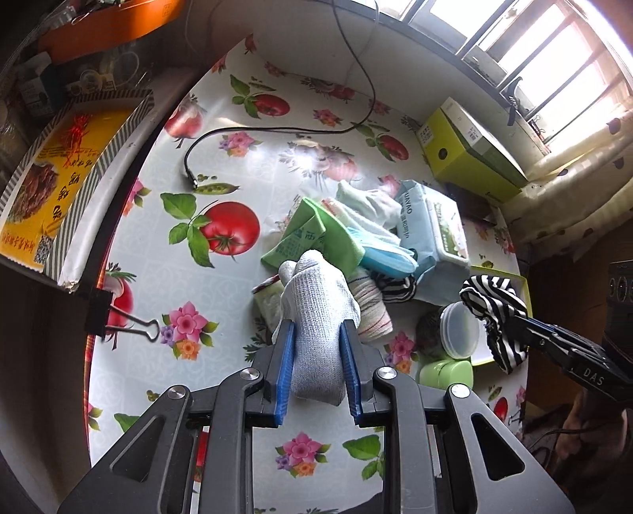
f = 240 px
**How far back from the lens is point (410,381) in inches? Leave out the unit.**
2.8

**What's the z-distance of point (385,403) from the camera in inches? Leave out the unit.**
2.7

**How far away does point (451,392) sit from the point where this was shot in inches? Leave out the unit.**
2.5

**Depth estimate for point (203,224), please. Measure in inches. Leave out the unit.**
9.9

**Need depth of point (262,332) from the camera. Measure in inches. Leave out the unit.**
9.3

